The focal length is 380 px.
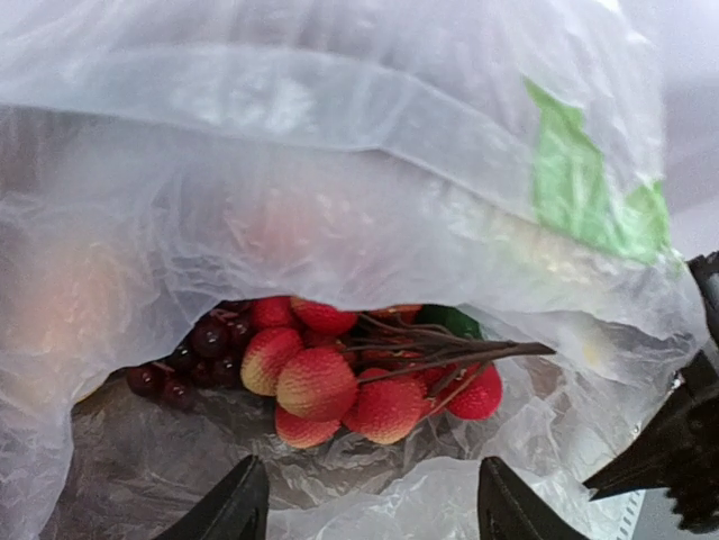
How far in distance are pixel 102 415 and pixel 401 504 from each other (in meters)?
0.197

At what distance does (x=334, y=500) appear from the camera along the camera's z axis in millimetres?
206

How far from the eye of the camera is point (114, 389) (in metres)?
0.188

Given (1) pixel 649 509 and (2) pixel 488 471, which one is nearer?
(2) pixel 488 471

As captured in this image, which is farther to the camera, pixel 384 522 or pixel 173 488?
pixel 384 522

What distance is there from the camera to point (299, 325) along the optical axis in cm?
20.6

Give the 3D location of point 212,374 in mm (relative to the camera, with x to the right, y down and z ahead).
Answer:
(-88, 52, 197)

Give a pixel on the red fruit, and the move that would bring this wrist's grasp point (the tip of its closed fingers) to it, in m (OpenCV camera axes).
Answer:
[337, 388], offset (-0.016, -0.002, 0.081)

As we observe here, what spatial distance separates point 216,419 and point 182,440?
0.083 ft

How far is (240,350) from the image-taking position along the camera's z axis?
0.635 feet

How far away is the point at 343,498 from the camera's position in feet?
0.682

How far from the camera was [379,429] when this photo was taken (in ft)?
0.581

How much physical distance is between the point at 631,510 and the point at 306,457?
332mm

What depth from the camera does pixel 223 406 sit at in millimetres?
210

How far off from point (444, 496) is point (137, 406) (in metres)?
0.208

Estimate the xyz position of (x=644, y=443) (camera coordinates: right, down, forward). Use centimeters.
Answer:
(12.5, 7.4, 13.0)

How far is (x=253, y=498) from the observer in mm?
80

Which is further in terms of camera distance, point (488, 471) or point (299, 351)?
point (299, 351)
